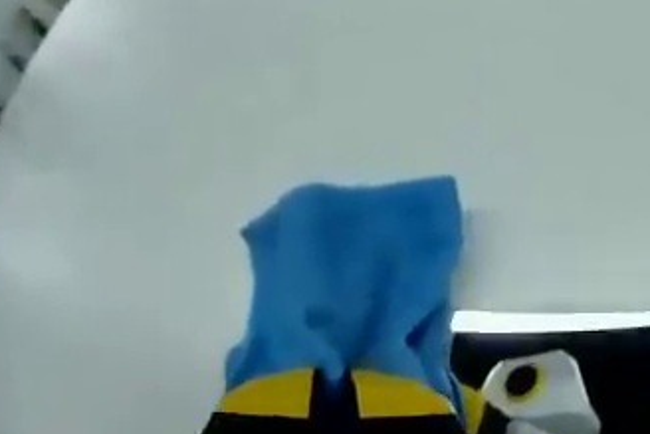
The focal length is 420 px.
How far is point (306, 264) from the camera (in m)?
0.113
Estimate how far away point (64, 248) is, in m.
0.266
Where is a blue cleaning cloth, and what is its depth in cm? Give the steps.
Pixel: (353, 262)
Edge pixels: (254, 295), (446, 295)
Span in the image = 446 - 254 = 192 px
Physical span: about 5.6 cm
Depth = focal length * physical span / span in the image = 420 * 5.6 / 192 = 12.2 cm
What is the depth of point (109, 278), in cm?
22.5
